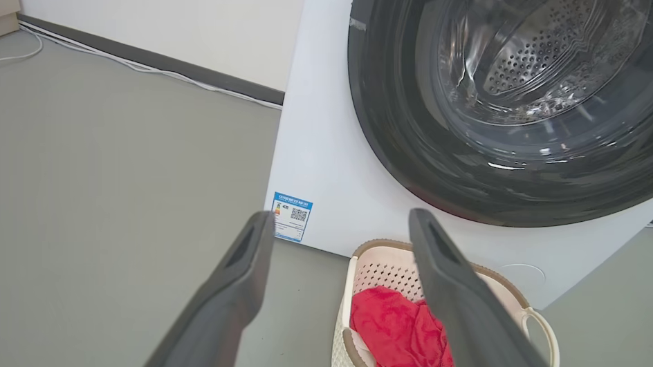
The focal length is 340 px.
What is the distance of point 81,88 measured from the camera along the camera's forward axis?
37.45 inches

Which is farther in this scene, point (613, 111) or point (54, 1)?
point (54, 1)

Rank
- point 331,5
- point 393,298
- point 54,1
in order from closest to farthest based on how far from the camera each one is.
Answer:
point 331,5 < point 393,298 < point 54,1

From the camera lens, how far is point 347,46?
16.28 inches

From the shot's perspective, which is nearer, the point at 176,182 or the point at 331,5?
the point at 331,5

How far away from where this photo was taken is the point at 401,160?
1.645ft

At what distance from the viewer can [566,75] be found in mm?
472

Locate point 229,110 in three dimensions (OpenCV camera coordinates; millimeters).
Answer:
(-295, -223, 1053)

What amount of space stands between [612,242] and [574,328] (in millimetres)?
294

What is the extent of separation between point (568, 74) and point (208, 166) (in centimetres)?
74.4

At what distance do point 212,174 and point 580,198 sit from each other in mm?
740

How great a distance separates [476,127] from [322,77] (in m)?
0.25

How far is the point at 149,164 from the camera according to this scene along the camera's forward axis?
2.601 feet

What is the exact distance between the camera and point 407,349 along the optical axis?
0.54 meters

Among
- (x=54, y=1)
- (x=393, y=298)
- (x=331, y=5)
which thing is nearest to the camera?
(x=331, y=5)

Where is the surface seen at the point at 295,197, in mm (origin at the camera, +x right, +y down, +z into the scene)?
(-56, 24, 601)

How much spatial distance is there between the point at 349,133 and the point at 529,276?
488 mm

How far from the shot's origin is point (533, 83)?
0.49 m

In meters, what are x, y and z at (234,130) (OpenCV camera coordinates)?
(-0.259, -0.150, 0.980)

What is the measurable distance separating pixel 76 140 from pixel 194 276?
1.542 ft

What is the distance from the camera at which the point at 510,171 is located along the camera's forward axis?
1.695 feet

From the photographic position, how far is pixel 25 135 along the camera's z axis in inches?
30.27

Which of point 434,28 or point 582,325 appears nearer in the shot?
point 434,28
